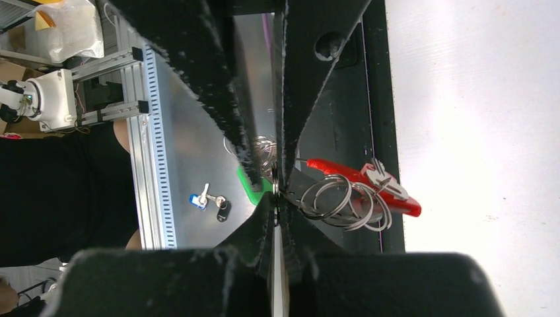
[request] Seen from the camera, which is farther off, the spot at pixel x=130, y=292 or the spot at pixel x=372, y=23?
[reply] spot at pixel x=372, y=23
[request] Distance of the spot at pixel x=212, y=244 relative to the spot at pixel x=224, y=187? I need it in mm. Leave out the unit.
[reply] 136
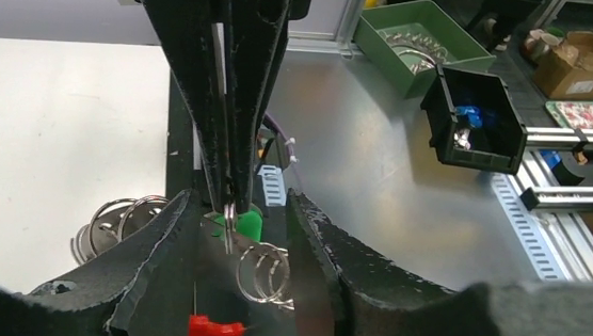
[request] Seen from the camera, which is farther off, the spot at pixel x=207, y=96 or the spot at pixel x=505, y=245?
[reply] spot at pixel x=505, y=245
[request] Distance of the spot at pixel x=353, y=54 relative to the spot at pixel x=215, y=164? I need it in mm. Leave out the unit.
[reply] 784
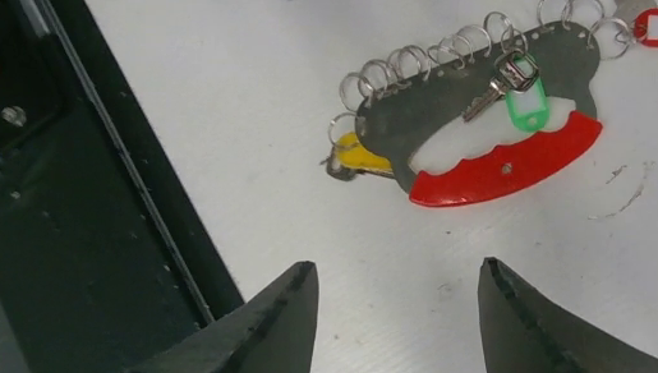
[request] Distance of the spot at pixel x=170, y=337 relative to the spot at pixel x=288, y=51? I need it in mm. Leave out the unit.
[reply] 205
